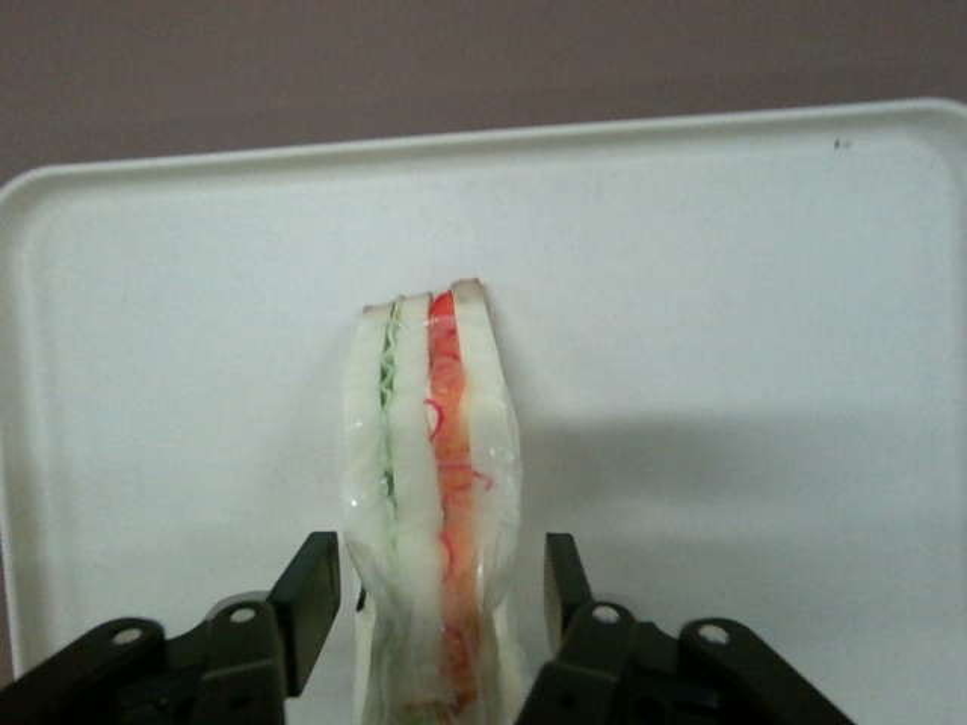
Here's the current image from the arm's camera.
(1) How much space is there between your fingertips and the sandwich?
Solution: Approximately 0.021 m.
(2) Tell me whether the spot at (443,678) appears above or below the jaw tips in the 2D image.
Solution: Below.
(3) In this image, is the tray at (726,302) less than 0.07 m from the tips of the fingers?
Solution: no
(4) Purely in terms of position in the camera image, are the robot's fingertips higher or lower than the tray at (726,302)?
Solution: Lower.
